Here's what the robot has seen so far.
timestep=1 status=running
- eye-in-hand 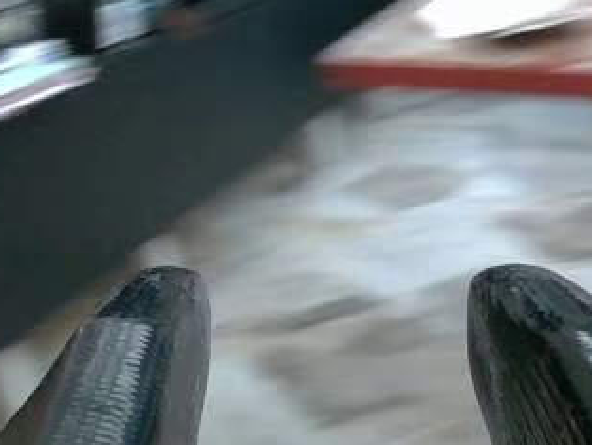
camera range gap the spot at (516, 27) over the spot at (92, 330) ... 422 millimetres
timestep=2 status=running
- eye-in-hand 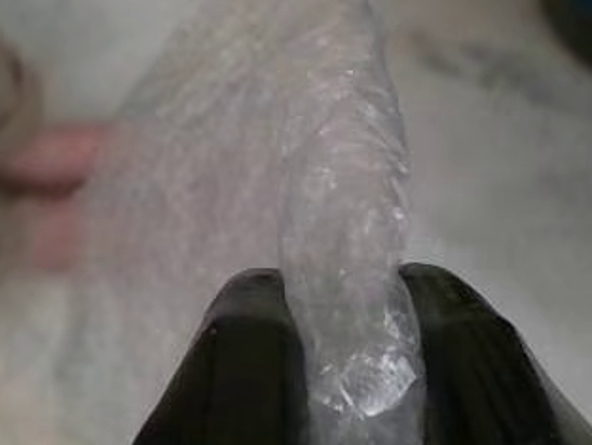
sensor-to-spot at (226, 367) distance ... 69 millimetres
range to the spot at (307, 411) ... 69 millimetres
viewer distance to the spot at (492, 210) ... 669 millimetres
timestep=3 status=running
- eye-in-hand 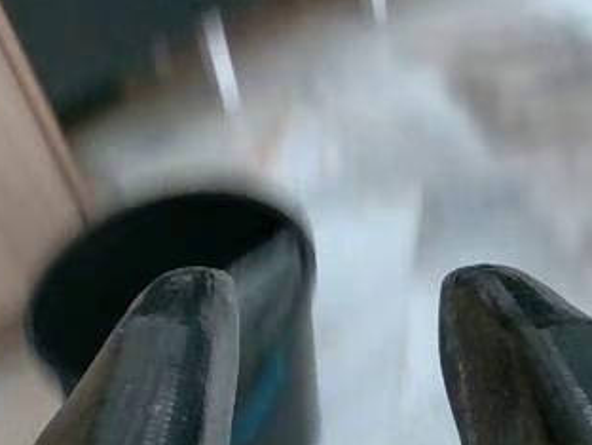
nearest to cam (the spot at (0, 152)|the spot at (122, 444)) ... the spot at (122, 444)
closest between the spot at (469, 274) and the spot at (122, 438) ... the spot at (122, 438)
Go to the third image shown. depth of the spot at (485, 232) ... 1122 millimetres
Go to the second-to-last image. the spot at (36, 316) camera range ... 725 millimetres
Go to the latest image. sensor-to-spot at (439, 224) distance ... 1152 millimetres
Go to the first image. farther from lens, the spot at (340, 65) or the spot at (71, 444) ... the spot at (340, 65)
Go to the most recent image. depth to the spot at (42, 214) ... 1016 millimetres
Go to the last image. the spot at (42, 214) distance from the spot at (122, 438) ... 1006 millimetres
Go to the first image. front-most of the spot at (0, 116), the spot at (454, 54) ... the spot at (454, 54)
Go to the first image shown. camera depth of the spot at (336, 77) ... 529 millimetres
